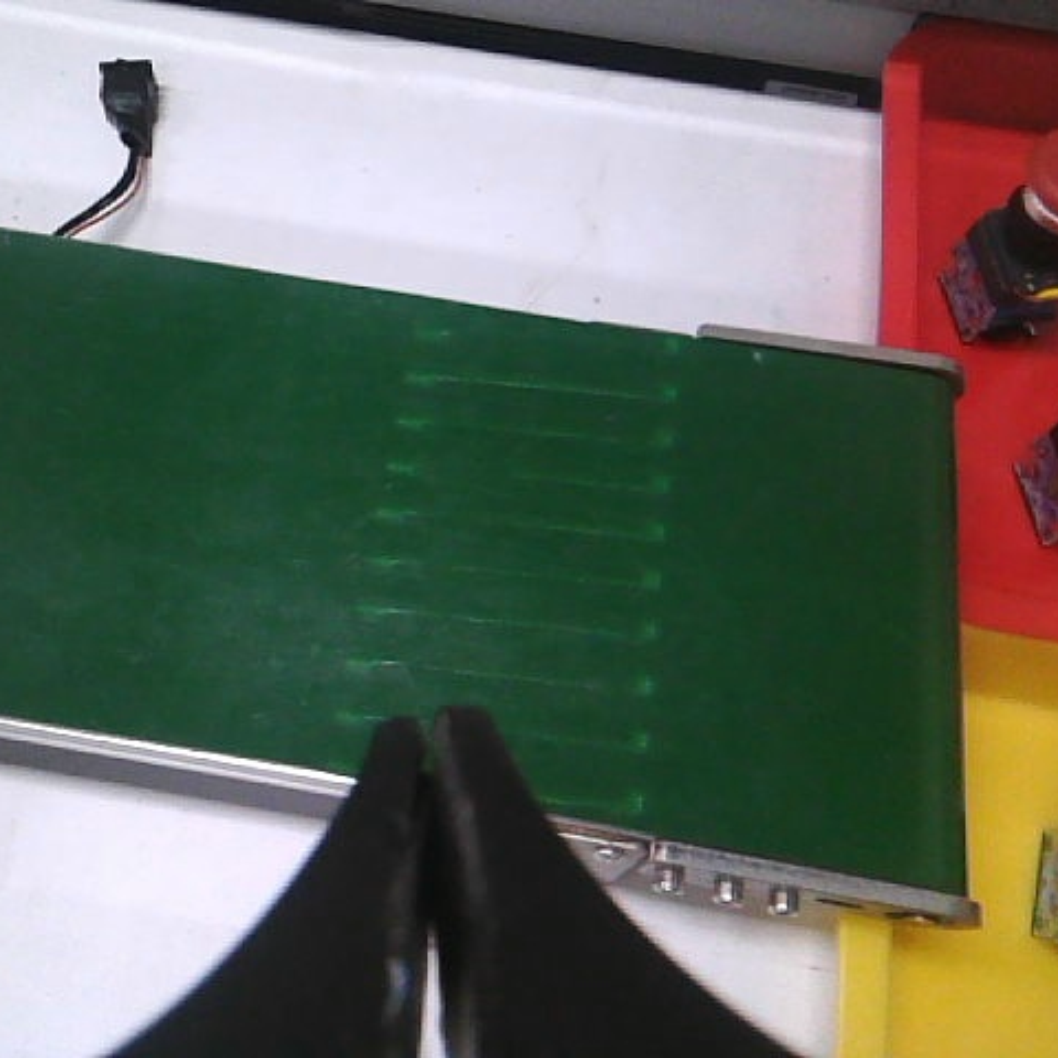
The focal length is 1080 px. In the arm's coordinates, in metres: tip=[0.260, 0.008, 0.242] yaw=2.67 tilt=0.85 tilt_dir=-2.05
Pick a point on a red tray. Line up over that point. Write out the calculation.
Red tray: pixel (931, 309)
Where the gripper would land: (457, 961)
Gap right in the picture ~ 0.183 m
Gap up in the picture ~ 0.228 m
Picture right, in the arm's axes = (cos(yaw), sin(yaw)) = (cos(2.67), sin(2.67)) = (-0.891, 0.454)
Picture up, in the arm's axes = (-sin(yaw), cos(yaw)) = (-0.454, -0.891)
Move = gap right * picture right + gap up * picture up = 0.183 * (-0.891, 0.454) + 0.228 * (-0.454, -0.891) = (-0.267, -0.120) m
Target = tip + move = (0.260, 0.008) + (-0.267, -0.120) = (-0.007, -0.112) m
Length of the move = sqrt((-0.267)**2 + (-0.120)**2) = 0.293 m
Already lined up (within 0.02 m)? 0.293 >= 0.02, so no
